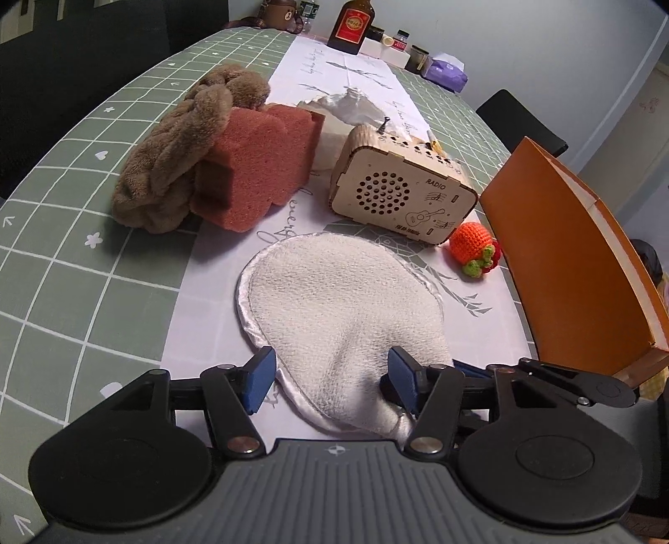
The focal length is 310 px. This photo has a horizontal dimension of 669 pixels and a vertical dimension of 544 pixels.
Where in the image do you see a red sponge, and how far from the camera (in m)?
(259, 162), 0.175 m

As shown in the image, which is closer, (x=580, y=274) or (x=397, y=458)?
(x=397, y=458)

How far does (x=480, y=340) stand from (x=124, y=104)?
454 mm

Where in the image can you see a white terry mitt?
[338, 305]

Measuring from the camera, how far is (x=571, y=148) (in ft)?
3.69

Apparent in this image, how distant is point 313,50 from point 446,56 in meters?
0.54

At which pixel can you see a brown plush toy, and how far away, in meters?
(180,155), 0.137 meters

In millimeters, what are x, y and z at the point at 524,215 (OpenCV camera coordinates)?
(219, -73, 309)

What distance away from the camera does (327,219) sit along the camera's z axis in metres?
0.26

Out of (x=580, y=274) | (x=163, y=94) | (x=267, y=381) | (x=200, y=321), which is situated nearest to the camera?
(x=267, y=381)

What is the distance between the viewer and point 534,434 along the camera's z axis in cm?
5.4

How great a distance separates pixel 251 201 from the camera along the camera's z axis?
19.0 cm

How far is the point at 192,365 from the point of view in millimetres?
151

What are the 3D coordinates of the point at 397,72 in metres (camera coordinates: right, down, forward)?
(0.184, -0.621, 0.780)

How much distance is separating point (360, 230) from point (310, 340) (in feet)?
0.39

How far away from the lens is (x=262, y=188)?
195 millimetres

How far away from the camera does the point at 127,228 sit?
18.2cm

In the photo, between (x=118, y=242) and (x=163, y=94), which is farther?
(x=163, y=94)

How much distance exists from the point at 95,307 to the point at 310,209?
0.18 meters

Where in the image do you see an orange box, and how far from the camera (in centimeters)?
[573,258], 23.5 centimeters

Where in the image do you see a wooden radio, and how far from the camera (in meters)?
(400, 192), 0.238 meters

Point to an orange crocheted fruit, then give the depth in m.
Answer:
[473, 247], 0.263 m

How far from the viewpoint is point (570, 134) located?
106.6 centimetres
